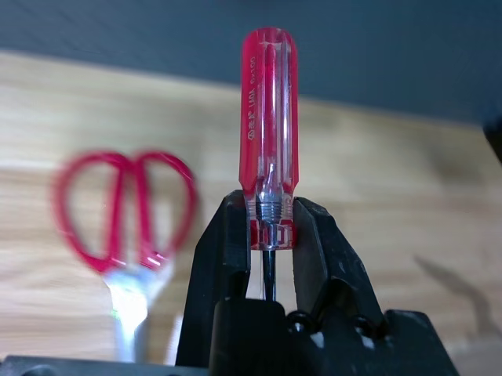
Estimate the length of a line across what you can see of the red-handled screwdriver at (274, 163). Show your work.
Physical size ≈ 2.3 cm
Opposite edges: (239, 163), (298, 163)
Apparent size = 298 − 239 = 59 px
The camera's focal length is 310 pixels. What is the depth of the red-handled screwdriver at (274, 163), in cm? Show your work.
Distance from the camera = focal length × physical size / apparent size = 310 × 2.3 / 59 = 12.1 cm
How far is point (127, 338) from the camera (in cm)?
17.2
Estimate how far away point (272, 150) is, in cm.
11.9
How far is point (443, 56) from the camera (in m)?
0.30
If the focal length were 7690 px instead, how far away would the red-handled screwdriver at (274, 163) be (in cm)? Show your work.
Distance from the camera = focal length × physical size / apparent size = 7690 × 2.3 / 59 = 299.8 cm
